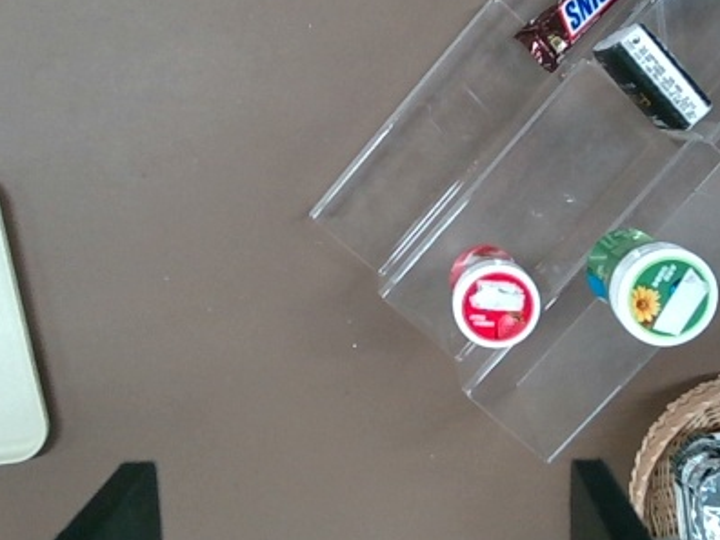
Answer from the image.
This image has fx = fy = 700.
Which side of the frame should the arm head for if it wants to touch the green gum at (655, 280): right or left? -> right
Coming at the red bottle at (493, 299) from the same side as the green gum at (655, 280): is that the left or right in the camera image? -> right
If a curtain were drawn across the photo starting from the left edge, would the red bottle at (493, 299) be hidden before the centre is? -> no
